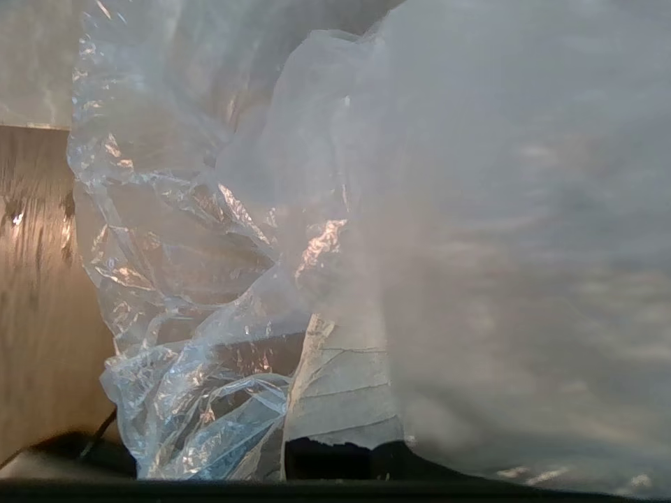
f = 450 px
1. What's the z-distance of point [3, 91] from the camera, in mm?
Depth: 851 mm.
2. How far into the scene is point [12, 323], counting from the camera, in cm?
Point [12, 323] sits about 84.1 cm away.
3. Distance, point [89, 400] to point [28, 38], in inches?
26.7 in or so.
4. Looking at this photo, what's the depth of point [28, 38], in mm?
Approximately 841 mm.
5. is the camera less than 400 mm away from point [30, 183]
no
